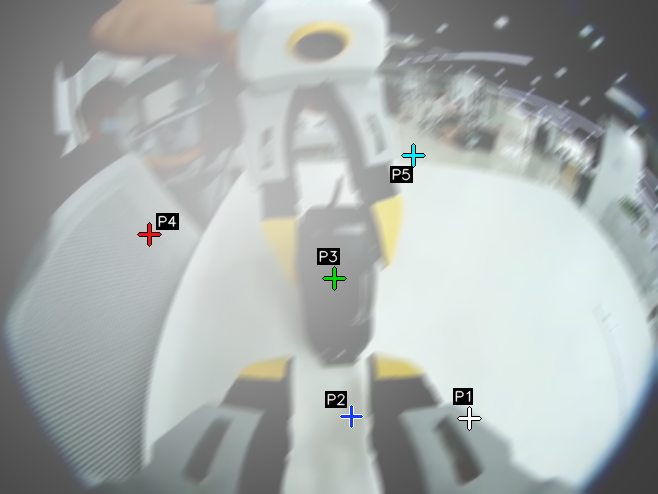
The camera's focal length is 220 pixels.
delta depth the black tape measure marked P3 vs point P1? 73mm
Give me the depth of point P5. 2707mm
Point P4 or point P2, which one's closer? point P2
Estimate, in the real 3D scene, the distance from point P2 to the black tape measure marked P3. 95mm
